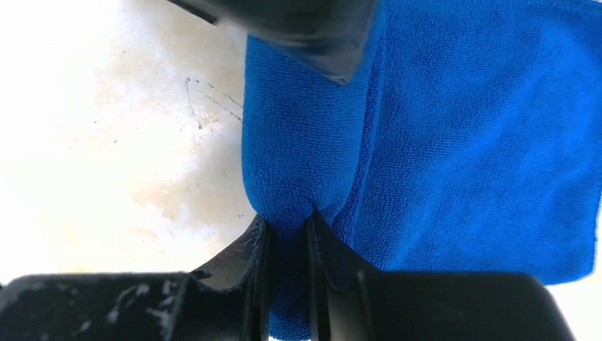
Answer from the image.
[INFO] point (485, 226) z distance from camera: 0.165 meters
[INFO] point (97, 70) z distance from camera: 0.129 meters
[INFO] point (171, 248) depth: 0.152 meters
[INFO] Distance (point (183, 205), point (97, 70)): 0.069 meters
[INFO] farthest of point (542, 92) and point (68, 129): point (542, 92)
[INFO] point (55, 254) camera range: 0.143 meters
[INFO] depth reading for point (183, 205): 0.148 meters
